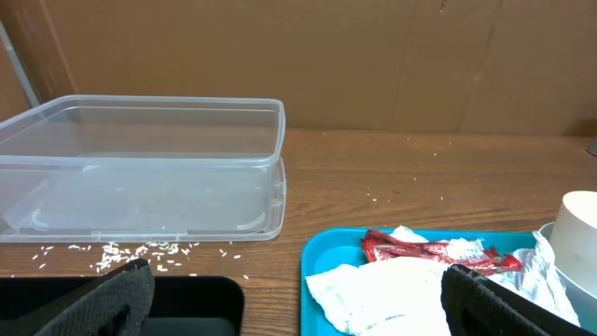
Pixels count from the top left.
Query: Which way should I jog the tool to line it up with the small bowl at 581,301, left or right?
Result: Right
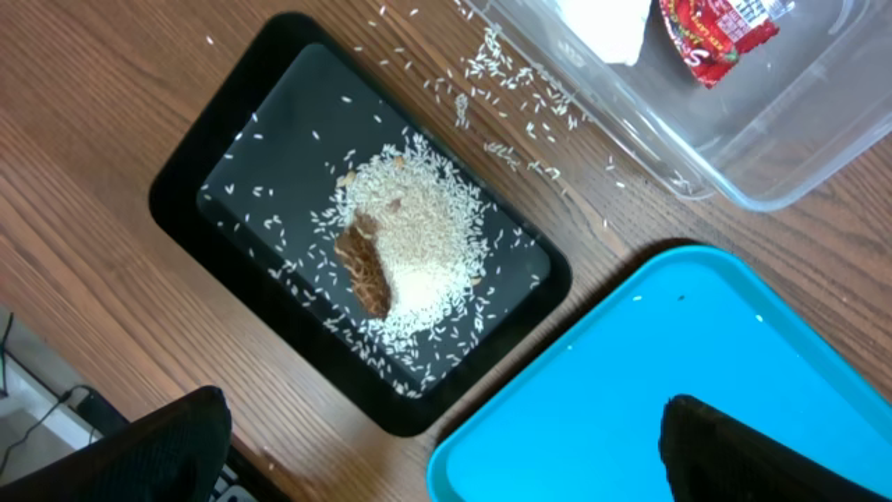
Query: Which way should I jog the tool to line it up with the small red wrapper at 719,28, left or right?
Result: Right
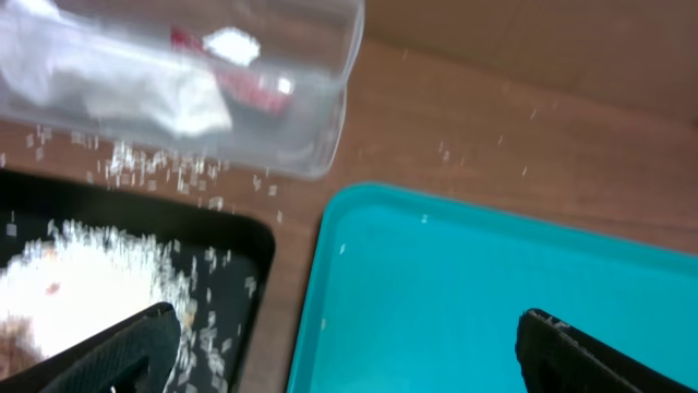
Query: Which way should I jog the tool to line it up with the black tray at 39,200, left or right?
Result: Left
